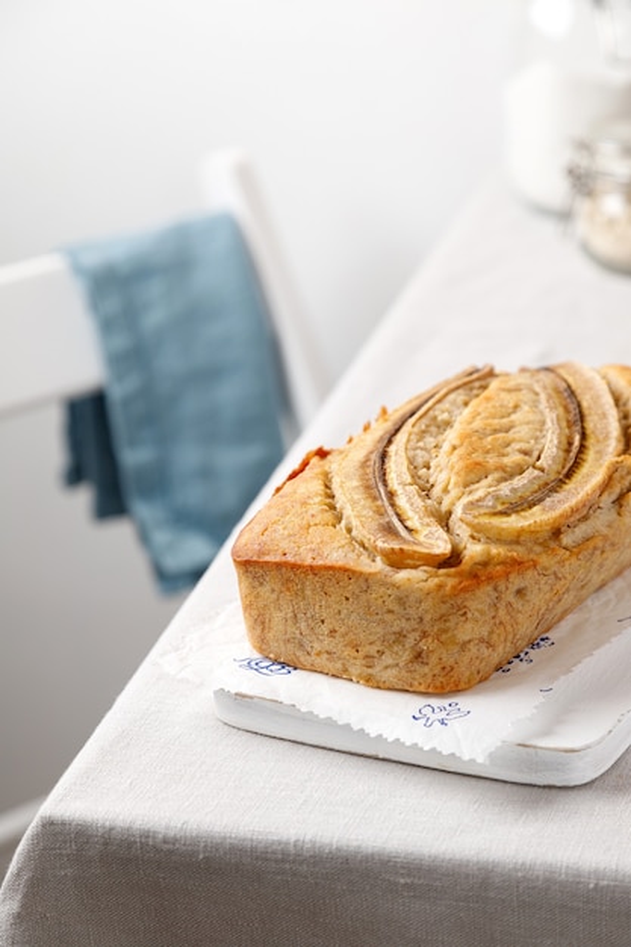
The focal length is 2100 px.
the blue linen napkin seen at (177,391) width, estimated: 16 centimetres
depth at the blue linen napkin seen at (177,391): 156 centimetres
